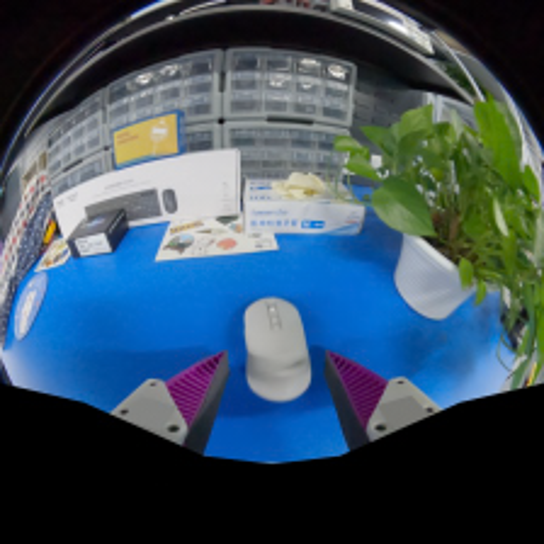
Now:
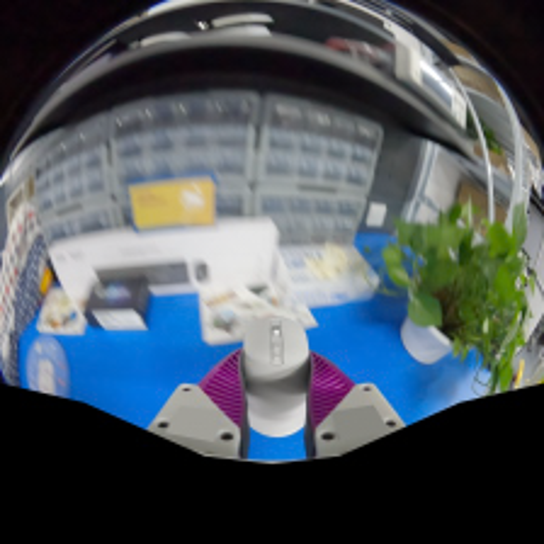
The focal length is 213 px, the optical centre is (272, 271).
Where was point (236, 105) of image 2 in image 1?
[203, 60]
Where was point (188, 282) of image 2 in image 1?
[159, 212]
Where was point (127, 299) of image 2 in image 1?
[102, 225]
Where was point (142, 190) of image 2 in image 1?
[122, 132]
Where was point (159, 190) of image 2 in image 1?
[134, 129]
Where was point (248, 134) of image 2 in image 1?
[214, 79]
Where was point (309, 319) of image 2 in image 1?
[272, 244]
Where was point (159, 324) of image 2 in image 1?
[126, 249]
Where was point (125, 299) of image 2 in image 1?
[100, 225]
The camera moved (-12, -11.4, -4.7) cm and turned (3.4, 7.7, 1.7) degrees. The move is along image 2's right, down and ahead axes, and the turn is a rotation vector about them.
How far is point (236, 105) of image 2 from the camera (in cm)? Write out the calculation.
Match in image 1: (203, 60)
Lens distortion: too large to triangulate
Estimated depth ≈ 27.6 cm
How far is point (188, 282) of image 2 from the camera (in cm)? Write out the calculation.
Match in image 1: (159, 212)
Lens distortion: too large to triangulate
Estimated depth ≈ 40.8 cm
